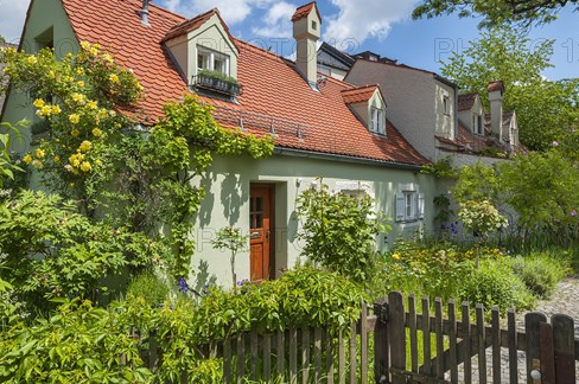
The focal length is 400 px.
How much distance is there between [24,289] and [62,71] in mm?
3724

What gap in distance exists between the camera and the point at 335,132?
1217 cm

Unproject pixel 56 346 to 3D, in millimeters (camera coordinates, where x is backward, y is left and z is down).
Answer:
(-2564, 1417, 942)

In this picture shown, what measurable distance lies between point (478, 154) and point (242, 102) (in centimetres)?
1033

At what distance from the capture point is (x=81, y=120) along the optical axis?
6895 millimetres

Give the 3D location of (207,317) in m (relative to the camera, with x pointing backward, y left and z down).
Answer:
(-3.44, 0.68, 1.05)

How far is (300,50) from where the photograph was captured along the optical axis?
46.2ft

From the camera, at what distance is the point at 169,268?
7.40 meters

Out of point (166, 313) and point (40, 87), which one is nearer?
point (166, 313)

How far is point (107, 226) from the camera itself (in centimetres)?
665

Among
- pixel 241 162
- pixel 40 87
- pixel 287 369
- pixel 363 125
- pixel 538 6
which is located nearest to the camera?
pixel 287 369

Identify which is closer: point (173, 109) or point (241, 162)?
point (173, 109)

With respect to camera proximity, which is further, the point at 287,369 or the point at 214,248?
the point at 214,248

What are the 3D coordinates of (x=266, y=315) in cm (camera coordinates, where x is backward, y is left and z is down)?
(-354, 19, 108)

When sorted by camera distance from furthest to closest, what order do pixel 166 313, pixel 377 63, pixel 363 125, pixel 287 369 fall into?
1. pixel 377 63
2. pixel 363 125
3. pixel 287 369
4. pixel 166 313

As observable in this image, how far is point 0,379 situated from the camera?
2584 mm

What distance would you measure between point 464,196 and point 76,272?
11369mm

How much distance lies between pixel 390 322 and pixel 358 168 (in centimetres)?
840

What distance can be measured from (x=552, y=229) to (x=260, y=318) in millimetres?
12966

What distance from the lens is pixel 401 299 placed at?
3.66 metres

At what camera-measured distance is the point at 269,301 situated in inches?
140

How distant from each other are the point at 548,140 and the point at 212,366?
2691 centimetres

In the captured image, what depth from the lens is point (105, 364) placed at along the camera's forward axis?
2775 millimetres
